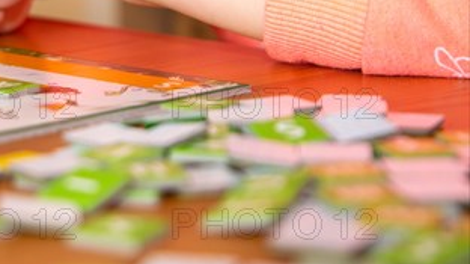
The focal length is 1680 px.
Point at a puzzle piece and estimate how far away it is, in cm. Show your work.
Pixel: (118, 233)
Opposite edges: (70, 242), (164, 230)
Size in the image = sqrt((164 - 70)^2 + (242 - 230)^2) = 95 px
Physical size ≈ 3.4 cm
Distance from the camera = focal length * physical size / size in the image = 1680 * 3.4 / 95 = 60.1 cm
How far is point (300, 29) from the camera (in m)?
0.842
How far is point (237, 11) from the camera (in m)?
0.860
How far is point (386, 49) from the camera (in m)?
0.819
